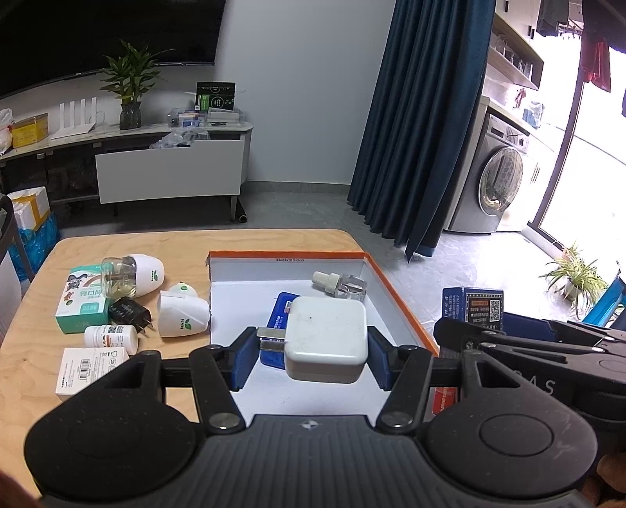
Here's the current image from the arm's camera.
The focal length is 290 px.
Operator: How far away does the white pill bottle seen at (110, 338) sit from the point where this was shot?
Robot: Approximately 0.24 metres
Operator: How far away does the point at (353, 182) sit from the point where this was shot?
Robot: Approximately 1.66 metres
Operator: How far away does the white power adapter seen at (327, 342) sit from the point where this was shot?
Robot: Approximately 0.13 metres
Operator: How far away does the wooden table seen at (188, 244) sit from the point where this was shot?
Robot: Approximately 0.45 metres
Operator: How far away does the black plug adapter seen at (129, 310) sit from the point where this was shot?
Robot: Approximately 0.28 metres
Operator: How far away does the point at (98, 219) sit from the point where this was shot?
Robot: Approximately 1.14 metres
Operator: Distance of the white pill bottle seen at (110, 338) relative to the orange-rimmed white box seen at (383, 281)?
Robot: Approximately 0.34 metres
Operator: What's the range from the camera to the green-and-white carton seen at (80, 299)?
Robot: Approximately 0.26 metres
